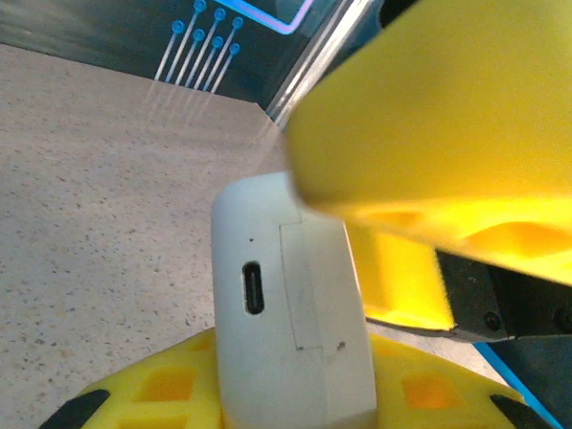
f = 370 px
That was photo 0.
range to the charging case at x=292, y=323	6 centimetres
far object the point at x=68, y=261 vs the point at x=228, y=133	the point at x=228, y=133
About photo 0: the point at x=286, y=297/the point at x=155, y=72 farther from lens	the point at x=155, y=72
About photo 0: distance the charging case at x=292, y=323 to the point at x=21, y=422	21 centimetres
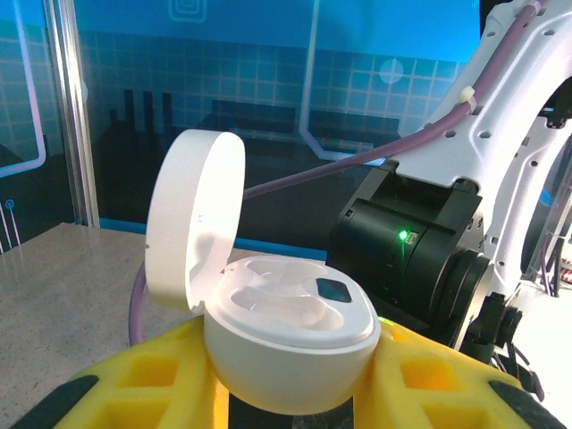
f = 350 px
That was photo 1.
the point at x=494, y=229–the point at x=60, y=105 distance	82 centimetres
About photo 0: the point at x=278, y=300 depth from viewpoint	6 centimetres
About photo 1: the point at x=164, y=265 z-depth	7 centimetres
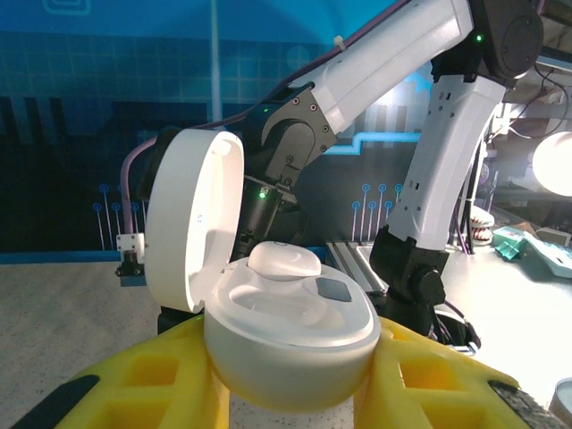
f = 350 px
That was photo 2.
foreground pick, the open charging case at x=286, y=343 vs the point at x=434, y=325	the open charging case at x=286, y=343
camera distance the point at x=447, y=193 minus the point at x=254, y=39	-24 centimetres
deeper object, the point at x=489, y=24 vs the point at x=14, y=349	the point at x=14, y=349
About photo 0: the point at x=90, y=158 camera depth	36 centimetres
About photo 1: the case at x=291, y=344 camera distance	6 centimetres
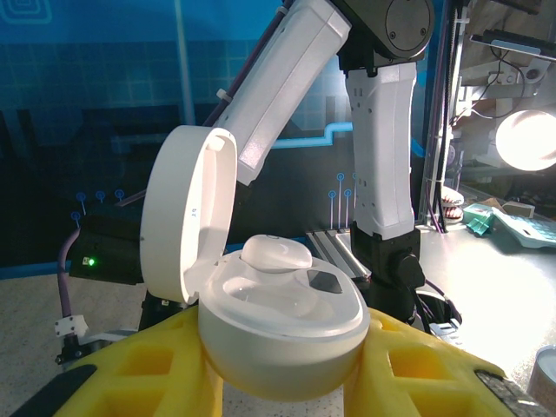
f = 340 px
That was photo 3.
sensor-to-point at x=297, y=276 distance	9 centimetres
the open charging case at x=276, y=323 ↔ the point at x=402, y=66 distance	34 centimetres
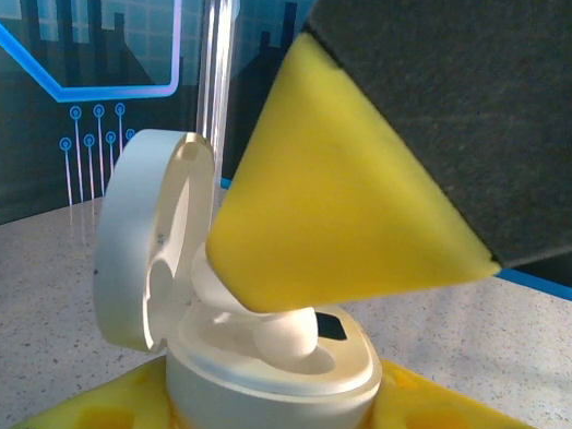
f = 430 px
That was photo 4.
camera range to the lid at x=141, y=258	6 centimetres
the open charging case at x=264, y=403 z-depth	6 centimetres
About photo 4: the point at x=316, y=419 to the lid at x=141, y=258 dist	3 centimetres
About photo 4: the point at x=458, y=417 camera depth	7 centimetres
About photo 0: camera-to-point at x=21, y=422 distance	19 centimetres
